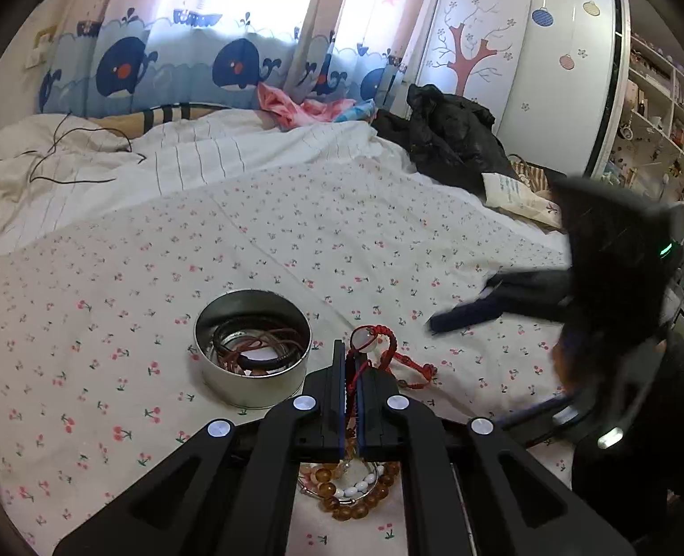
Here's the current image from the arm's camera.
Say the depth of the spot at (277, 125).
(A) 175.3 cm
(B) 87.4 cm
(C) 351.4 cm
(B)
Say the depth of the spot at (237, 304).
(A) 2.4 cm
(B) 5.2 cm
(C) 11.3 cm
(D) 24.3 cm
(D)
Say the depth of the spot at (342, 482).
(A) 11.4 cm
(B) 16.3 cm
(B)
